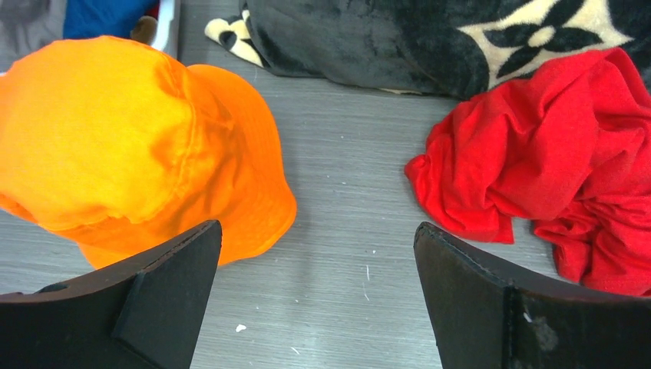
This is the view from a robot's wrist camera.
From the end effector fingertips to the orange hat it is 12.1 centimetres.
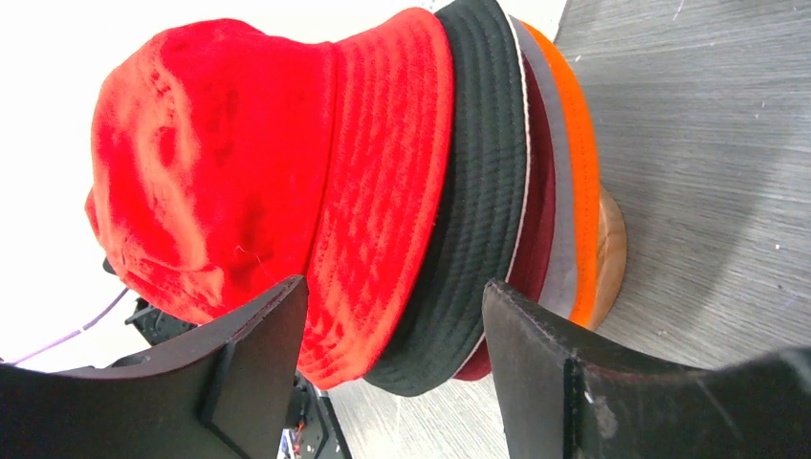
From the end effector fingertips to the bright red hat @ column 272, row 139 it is 8.3 centimetres.
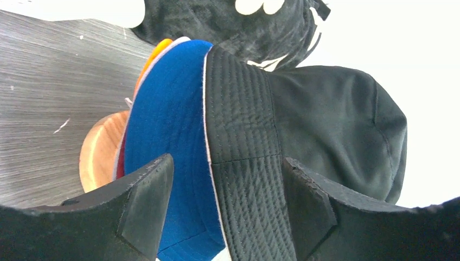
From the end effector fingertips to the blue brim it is 6.3 centimetres.
